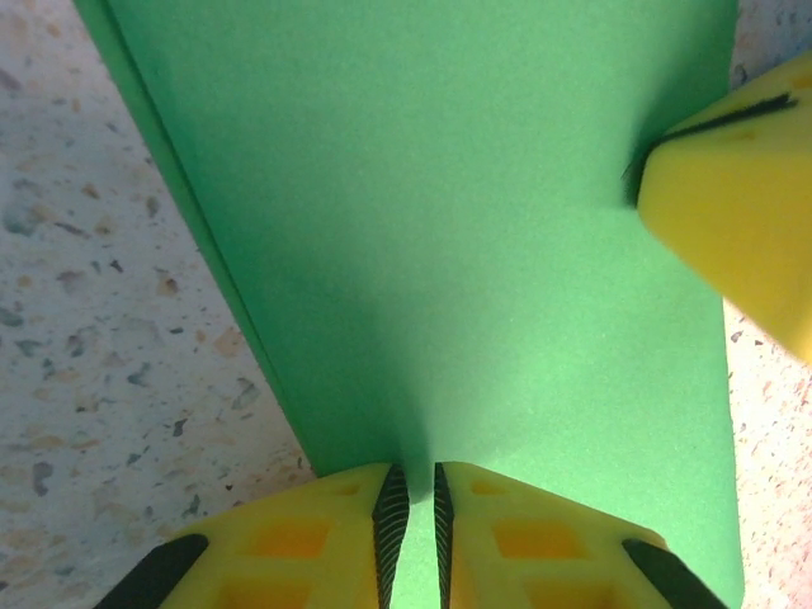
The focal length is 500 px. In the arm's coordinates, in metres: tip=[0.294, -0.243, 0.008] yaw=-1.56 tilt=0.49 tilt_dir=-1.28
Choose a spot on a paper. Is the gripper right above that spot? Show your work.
Paper: pixel (458, 229)
Spot straight below the gripper: (412, 485)
Offset right in the image ≈ 0.008 m
Offset up in the image ≈ 0.049 m
Image right, in the arm's axes = (cos(yaw), sin(yaw)) = (cos(-1.56), sin(-1.56)) = (0.011, -1.000)
Image up, in the arm's axes = (-sin(yaw), cos(yaw)) = (1.000, 0.011)
Move = offset right × image right + offset up × image up = 0.008 × (0.011, -1.000) + 0.049 × (1.000, 0.011) = (0.049, -0.007) m
Goal = tip + move = (0.294, -0.243) + (0.049, -0.007) = (0.343, -0.250) m
Length of the move = √(0.049² + (-0.007)²) = 0.049 m
Lined up (within 0.02 m)? 0.049 ≥ 0.02, so no
